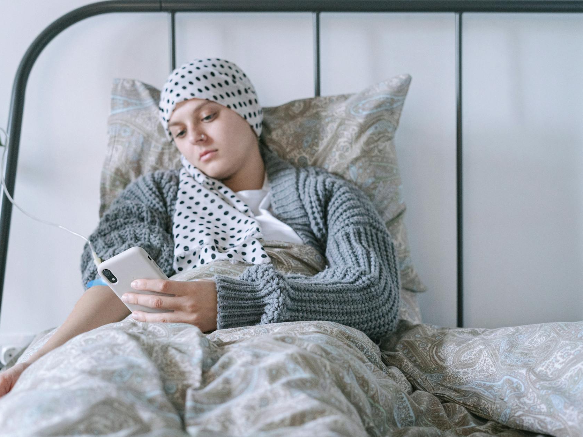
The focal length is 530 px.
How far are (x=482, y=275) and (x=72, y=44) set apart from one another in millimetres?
1194

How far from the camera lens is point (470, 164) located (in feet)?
4.43

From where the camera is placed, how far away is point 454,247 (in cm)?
136

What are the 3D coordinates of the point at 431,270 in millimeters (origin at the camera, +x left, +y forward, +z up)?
(-360, 1356, -135)

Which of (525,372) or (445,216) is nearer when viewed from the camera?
(525,372)

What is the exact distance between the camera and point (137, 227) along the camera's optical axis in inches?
41.5

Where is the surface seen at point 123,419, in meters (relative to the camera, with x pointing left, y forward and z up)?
(0.14, 0.45, -0.17)

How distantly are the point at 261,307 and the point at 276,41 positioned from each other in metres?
0.78

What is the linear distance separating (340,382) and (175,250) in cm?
55

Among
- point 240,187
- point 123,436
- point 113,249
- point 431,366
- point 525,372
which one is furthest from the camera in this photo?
point 240,187

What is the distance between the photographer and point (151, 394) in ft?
1.62

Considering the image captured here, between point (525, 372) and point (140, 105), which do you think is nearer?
point (525, 372)

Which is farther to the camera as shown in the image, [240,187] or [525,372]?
[240,187]

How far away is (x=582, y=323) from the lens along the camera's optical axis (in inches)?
29.4

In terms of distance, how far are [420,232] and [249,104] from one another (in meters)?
0.54

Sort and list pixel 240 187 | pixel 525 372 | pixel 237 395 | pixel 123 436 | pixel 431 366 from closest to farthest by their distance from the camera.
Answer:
pixel 123 436
pixel 237 395
pixel 525 372
pixel 431 366
pixel 240 187

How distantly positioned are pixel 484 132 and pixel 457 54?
8.1 inches

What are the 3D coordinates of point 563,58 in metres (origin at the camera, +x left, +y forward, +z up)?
(-0.69, 1.33, 0.40)

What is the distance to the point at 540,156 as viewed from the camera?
52.7 inches

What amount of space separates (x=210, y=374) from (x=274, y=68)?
0.98 meters

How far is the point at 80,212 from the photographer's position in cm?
136

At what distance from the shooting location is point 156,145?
1.23 metres

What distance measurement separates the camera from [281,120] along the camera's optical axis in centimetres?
125
